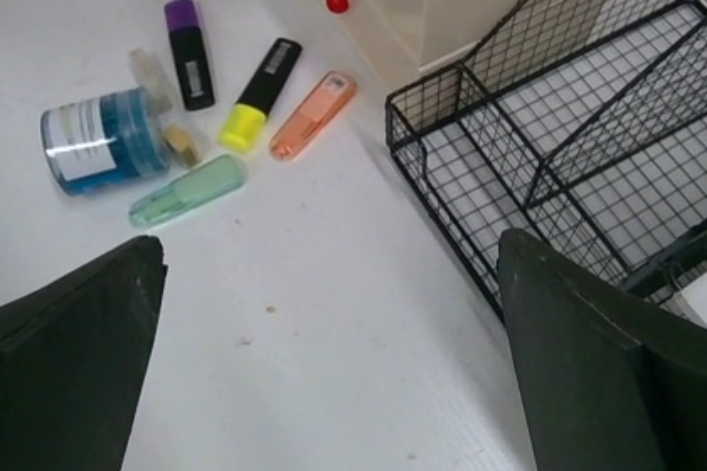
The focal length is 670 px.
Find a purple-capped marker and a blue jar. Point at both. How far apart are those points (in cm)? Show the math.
Purple-capped marker: pixel (184, 22), depth ≈ 54.7 cm
Blue jar: pixel (101, 140), depth ≈ 44.5 cm
Gap across the image ≈ 10.4 cm
Depth gap = 54.7 − 44.5 = 10.2 cm
Straight-line distance = √(gap across the image² + depth gap²) = √(10.4² + 10.2²) = 14.6 cm
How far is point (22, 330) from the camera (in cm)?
9.1
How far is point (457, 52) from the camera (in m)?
0.446
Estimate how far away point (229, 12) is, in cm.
56.9
